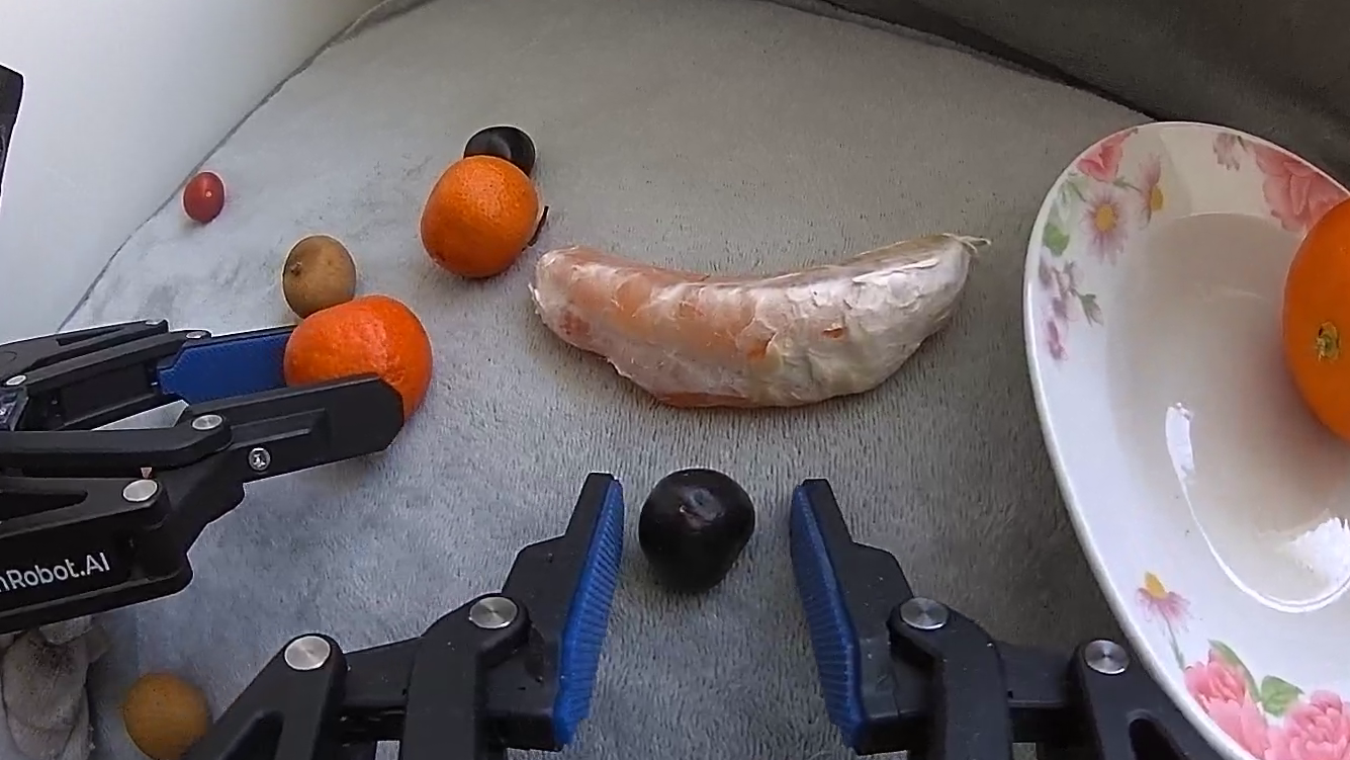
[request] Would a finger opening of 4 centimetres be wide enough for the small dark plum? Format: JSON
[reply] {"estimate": true}
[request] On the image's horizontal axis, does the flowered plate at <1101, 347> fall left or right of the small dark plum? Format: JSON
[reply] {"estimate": "right"}
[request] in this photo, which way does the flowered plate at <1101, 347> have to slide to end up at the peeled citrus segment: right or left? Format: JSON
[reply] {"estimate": "left"}
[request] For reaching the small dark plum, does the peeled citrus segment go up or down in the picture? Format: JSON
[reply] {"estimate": "down"}
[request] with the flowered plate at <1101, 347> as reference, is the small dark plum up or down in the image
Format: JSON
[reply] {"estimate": "down"}
